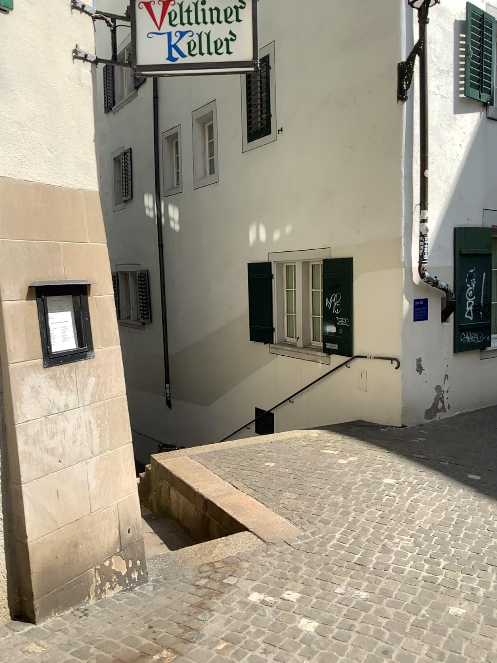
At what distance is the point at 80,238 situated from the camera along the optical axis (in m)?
3.09

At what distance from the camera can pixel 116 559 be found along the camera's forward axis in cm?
323

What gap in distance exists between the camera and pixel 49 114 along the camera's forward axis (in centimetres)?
290

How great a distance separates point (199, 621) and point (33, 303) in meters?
1.87

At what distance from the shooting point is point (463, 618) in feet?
9.63

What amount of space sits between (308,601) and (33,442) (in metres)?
1.73

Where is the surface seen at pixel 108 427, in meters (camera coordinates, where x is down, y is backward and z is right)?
(0.57, -3.22, -0.82)

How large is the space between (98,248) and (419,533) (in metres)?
2.91

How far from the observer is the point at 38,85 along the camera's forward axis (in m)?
2.84

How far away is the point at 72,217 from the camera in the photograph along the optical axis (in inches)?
120

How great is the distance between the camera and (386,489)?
15.6ft

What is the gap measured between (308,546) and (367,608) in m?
0.85

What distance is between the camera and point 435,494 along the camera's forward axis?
15.1ft

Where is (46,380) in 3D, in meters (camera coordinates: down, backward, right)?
(0.27, -2.87, -1.06)

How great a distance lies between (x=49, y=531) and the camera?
2.87 meters

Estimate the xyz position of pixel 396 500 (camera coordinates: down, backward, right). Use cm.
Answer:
(139, -452, 120)

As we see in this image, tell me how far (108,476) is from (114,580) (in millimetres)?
593

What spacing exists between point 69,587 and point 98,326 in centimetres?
143
